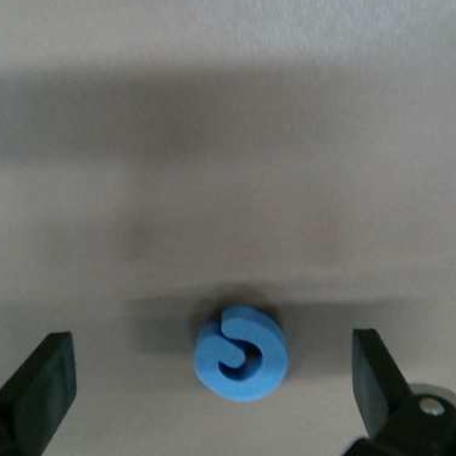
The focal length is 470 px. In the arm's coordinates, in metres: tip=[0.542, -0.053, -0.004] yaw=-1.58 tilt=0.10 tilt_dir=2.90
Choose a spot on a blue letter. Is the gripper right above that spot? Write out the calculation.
Blue letter: pixel (239, 355)
Going straight down, the gripper lands at: (214, 337)
Gap right in the image ≈ 0.009 m
Gap up in the image ≈ -0.005 m
Image right, in the arm's axes = (cos(yaw), sin(yaw)) = (cos(-1.58), sin(-1.58)) = (-0.009, -1.000)
Image up, in the arm's axes = (-sin(yaw), cos(yaw)) = (1.000, -0.009)
Move = gap right · image right + gap up · image up = 0.009 · (-0.009, -1.000) + (-0.005) · (1.000, -0.009) = (-0.005, -0.009) m
Goal = tip + move = (0.542, -0.053) + (-0.005, -0.009) = (0.537, -0.062) m
Distance to move = √((-0.005)² + (-0.009)²) = 0.010 m
Lined up (within 0.02 m)? 0.010 < 0.02, so yes
